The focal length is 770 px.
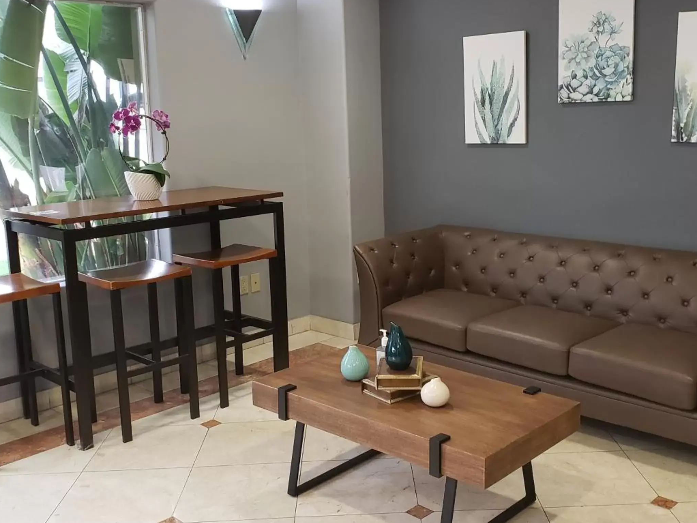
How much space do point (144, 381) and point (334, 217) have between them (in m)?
1.49

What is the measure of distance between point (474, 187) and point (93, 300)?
220 centimetres

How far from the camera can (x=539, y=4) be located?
3972 mm

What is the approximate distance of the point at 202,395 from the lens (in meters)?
4.05

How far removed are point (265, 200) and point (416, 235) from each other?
36.6 inches

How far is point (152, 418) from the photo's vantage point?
3814mm

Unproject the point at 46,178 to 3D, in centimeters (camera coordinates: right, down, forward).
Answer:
(-154, -43, 400)

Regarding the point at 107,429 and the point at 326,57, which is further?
the point at 326,57

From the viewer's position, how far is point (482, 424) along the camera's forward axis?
249cm

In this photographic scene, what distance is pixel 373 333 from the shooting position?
4.11m

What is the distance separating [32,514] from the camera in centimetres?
296

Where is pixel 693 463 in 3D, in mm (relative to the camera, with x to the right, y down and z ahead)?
(1417, 828, 3103)

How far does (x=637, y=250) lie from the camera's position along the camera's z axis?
3.64 metres

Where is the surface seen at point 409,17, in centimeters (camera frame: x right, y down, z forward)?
(37, -149, 461)

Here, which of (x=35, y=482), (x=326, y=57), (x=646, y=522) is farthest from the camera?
(x=326, y=57)

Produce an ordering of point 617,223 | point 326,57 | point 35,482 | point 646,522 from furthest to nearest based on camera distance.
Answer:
point 326,57 > point 617,223 > point 35,482 > point 646,522

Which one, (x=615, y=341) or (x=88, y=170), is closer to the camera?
(x=615, y=341)

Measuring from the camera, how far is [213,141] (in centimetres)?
449

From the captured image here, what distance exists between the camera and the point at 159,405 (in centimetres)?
396

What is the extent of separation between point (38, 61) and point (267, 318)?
201 cm

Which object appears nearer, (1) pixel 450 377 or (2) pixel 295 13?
(1) pixel 450 377

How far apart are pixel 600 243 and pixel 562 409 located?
1422 mm

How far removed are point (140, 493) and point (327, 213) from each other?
7.43ft
